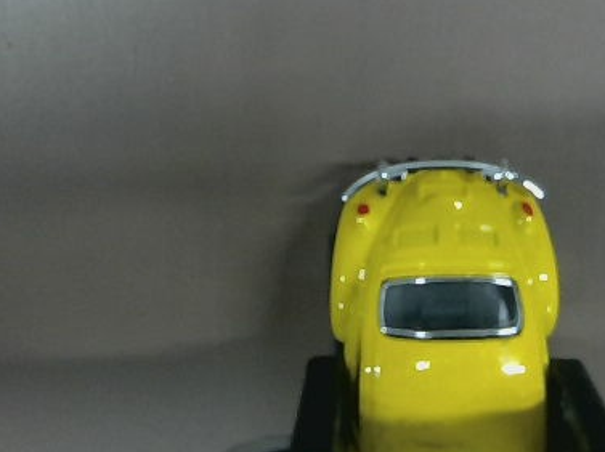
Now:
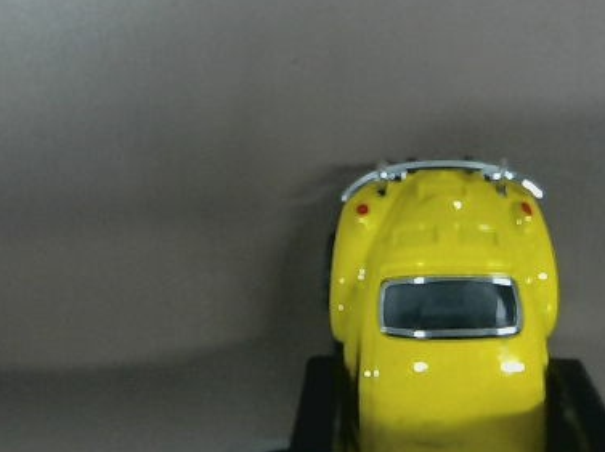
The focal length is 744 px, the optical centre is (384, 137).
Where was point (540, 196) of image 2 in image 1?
moved
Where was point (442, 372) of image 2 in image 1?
moved
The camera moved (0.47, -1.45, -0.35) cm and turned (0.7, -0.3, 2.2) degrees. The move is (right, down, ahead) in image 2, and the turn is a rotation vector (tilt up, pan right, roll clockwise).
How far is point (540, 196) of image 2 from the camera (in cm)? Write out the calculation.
Match in image 1: it moved, so can't triangulate
Depth ≈ 16.2 cm
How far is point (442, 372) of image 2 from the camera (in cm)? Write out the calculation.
Match in image 1: it moved, so can't triangulate
Depth ≈ 13.0 cm
